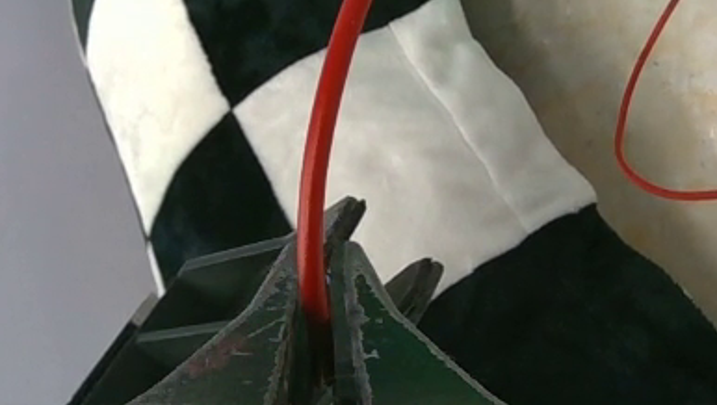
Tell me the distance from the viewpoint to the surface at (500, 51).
Around 527 mm.
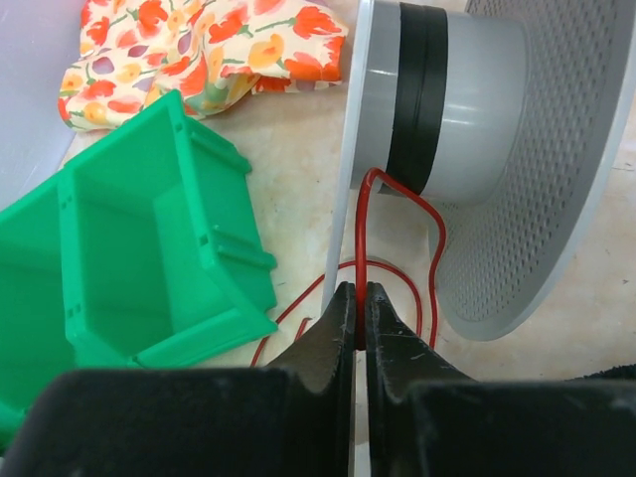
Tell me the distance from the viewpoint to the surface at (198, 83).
Around 380 mm.
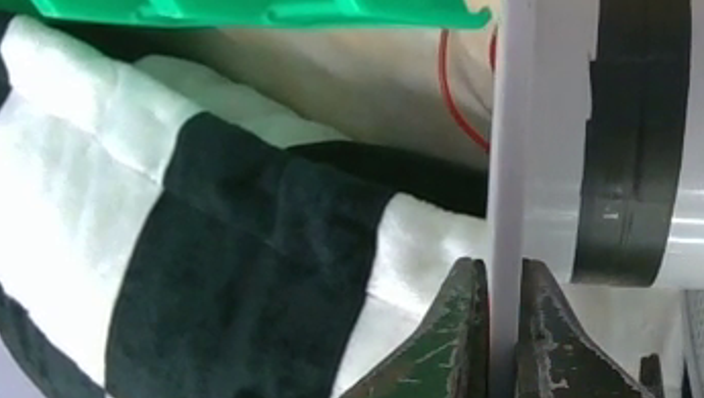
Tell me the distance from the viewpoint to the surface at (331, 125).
Around 543 mm.
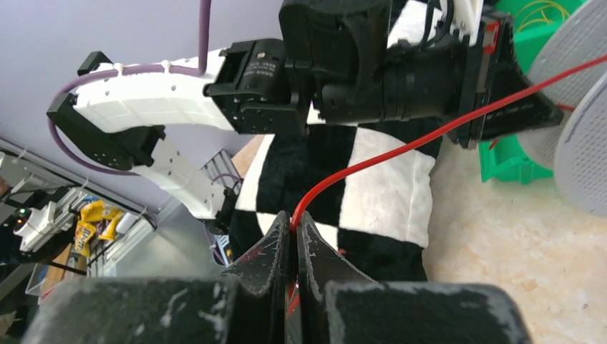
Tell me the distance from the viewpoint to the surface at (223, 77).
Around 273 mm.
